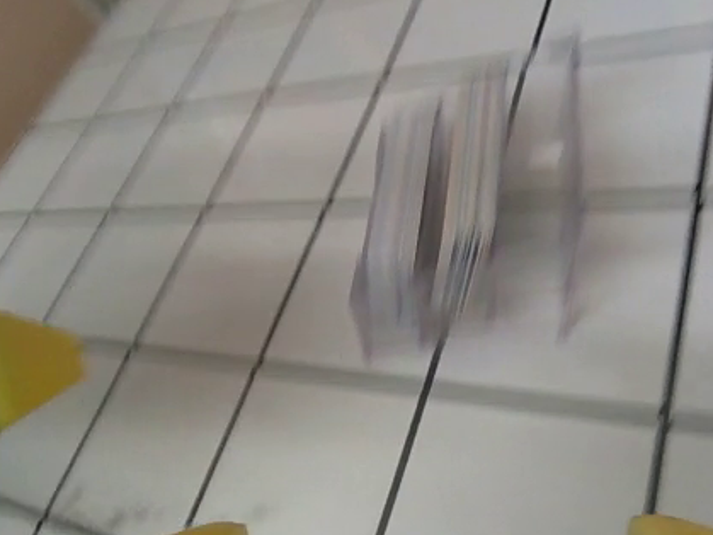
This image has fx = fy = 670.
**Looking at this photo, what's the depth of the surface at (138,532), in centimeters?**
32.4

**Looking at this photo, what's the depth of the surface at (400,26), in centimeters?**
45.6

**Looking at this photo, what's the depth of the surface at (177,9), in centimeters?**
65.9

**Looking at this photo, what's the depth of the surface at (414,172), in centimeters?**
28.1

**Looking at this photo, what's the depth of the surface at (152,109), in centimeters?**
56.7

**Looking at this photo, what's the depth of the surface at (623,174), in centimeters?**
29.7

